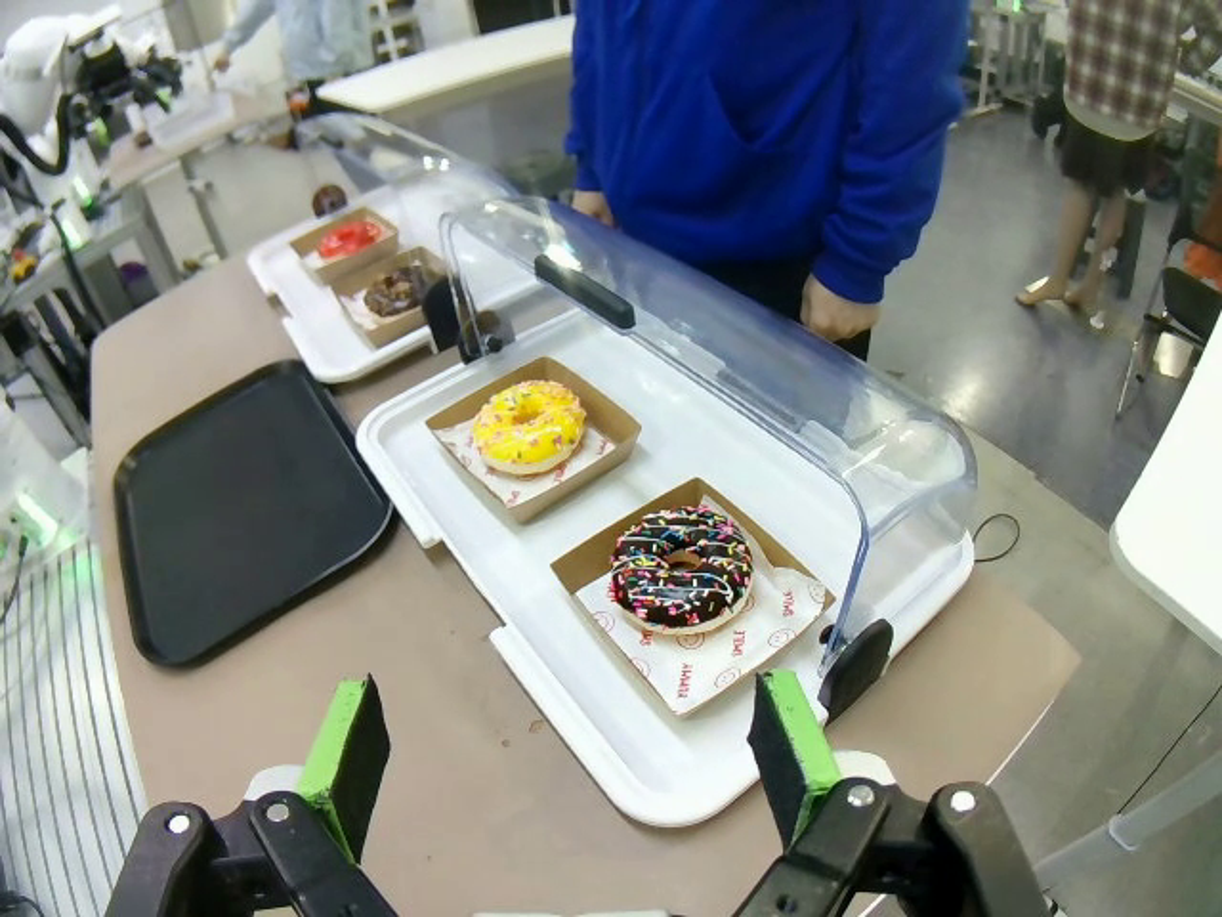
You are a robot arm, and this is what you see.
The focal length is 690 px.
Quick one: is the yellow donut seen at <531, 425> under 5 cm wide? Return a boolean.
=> False
